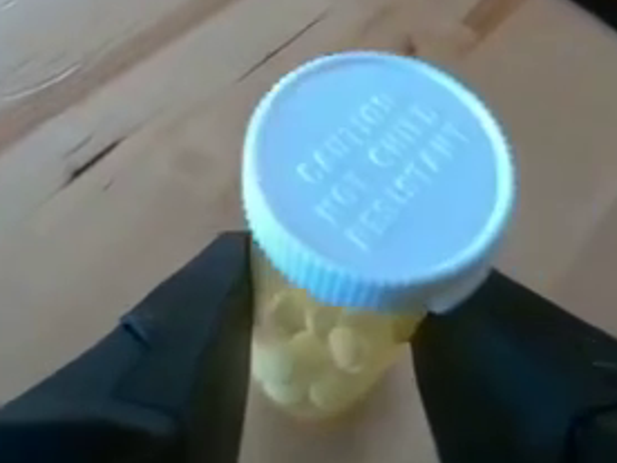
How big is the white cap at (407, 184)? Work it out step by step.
Physical size ~ 2.7 cm
Opposite edges: (242, 167), (513, 195)
Apparent size = sqrt((513 - 242)**2 + (195 - 167)**2) = 272 px
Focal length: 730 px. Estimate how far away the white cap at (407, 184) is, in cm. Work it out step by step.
Depth = focal length * physical size / apparent size = 730 * 2.7 / 272 = 7.2 cm
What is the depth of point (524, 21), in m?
0.17
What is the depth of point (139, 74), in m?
0.15
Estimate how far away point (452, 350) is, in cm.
8.5
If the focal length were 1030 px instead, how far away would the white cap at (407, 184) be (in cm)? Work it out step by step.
Depth = focal length * physical size / apparent size = 1030 * 2.7 / 272 = 10.2 cm
